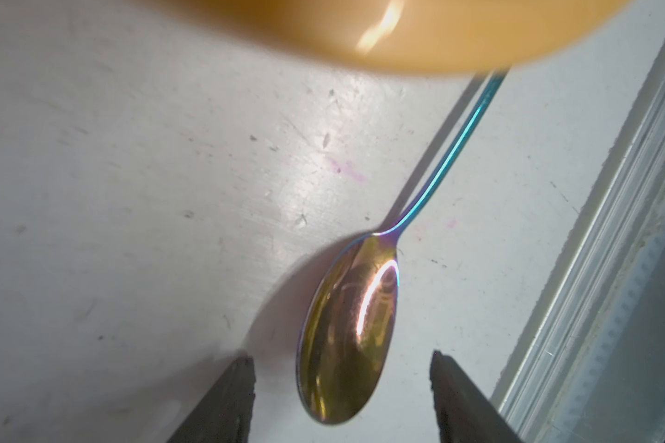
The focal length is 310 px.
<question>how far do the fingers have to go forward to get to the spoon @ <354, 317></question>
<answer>The forward offset of the spoon @ <354, 317> from the gripper's fingertips along the tool axis is 0.7 cm.</answer>
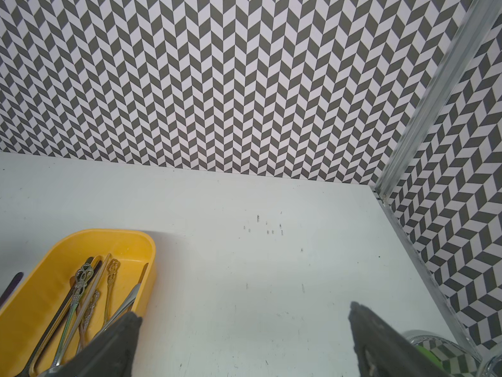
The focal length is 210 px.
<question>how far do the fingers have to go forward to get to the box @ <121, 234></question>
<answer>The forward offset of the box @ <121, 234> from the gripper's fingertips along the tool axis is 23.3 cm.</answer>
